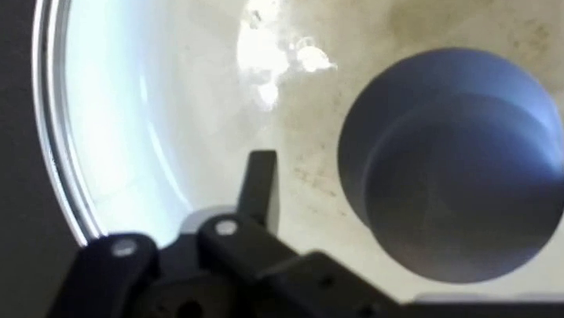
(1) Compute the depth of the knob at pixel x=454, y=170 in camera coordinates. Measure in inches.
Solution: Approx. 5.6 in
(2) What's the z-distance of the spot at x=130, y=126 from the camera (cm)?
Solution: Approx. 24.7 cm
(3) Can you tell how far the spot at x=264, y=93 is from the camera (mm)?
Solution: Approx. 273 mm
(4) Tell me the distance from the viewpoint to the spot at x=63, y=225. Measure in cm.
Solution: Approx. 31.9 cm
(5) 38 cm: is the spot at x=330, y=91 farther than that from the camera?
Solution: Nope
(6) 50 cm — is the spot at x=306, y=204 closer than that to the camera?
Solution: Yep
